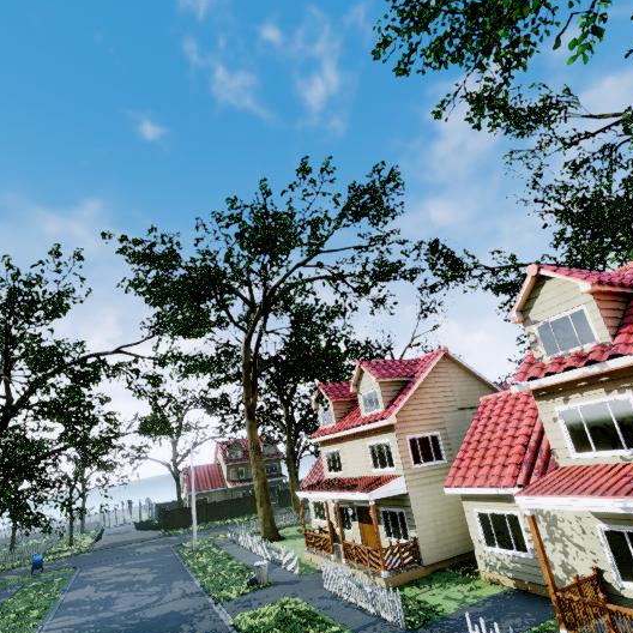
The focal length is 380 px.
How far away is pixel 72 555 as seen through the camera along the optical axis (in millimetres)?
34919

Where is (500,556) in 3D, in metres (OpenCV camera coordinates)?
(6.44, 8.49, 13.51)

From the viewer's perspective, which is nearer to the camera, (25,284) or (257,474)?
(25,284)

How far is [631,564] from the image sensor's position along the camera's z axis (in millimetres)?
9404

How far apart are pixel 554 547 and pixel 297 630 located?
27.4 ft

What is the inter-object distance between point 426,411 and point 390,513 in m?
4.99

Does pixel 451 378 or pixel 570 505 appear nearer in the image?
pixel 570 505

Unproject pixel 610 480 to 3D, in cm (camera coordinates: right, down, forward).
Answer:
(667, 375, 885)

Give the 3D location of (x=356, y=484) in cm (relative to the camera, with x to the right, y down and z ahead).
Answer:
(187, 802, 1802)

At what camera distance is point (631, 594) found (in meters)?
9.33

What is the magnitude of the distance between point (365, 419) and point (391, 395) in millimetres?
1936

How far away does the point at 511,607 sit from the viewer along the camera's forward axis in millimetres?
11709

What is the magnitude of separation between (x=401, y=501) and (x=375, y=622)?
17.8 ft

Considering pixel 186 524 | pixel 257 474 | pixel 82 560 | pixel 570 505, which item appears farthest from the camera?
pixel 186 524

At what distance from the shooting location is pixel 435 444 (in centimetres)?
1820

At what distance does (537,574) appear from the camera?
12299mm

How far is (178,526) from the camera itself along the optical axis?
43.1 metres

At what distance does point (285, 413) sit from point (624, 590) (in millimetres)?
32327

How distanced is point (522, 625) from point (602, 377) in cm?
716

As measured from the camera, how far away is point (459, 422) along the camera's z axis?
63.2 feet

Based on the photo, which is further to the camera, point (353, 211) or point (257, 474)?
point (353, 211)

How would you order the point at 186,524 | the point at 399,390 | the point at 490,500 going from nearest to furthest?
the point at 490,500 → the point at 399,390 → the point at 186,524

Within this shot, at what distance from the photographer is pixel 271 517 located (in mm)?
27891
